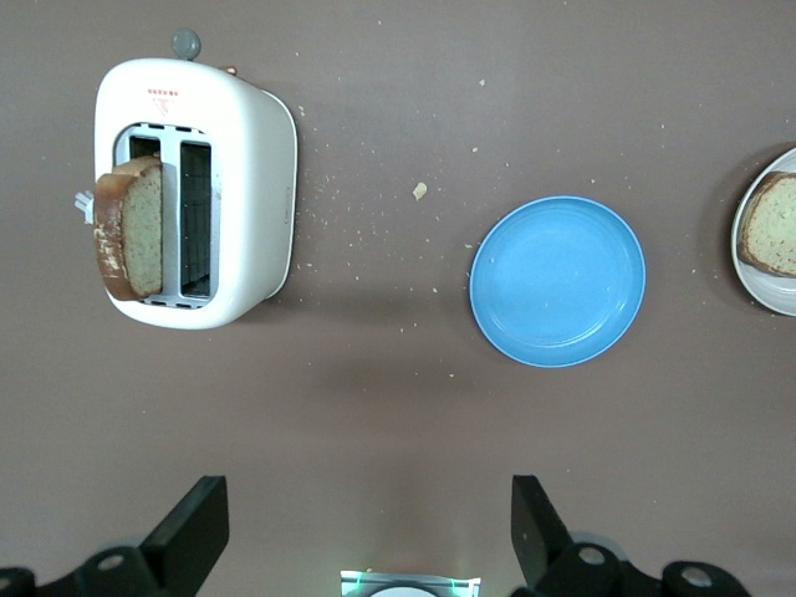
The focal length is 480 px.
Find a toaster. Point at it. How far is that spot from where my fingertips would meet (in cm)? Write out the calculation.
Where the fingertips would meet: at (371, 486), depth ≈ 16.4 cm
Toaster: at (222, 136), depth ≈ 38.1 cm
Forward = object depth − fingertip depth = 38.1 − 16.4 = 21.7 cm
Right of the fingertips ≈ -13.3 cm
Down from the fingertips ≈ -19.6 cm
Total distance = √(forward² + right² + down²) = √(21.7² + (-13.3)² + (-19.6)²) = 32.1 cm
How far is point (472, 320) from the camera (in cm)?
58.1
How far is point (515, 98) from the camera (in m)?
0.518
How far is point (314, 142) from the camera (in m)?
0.534
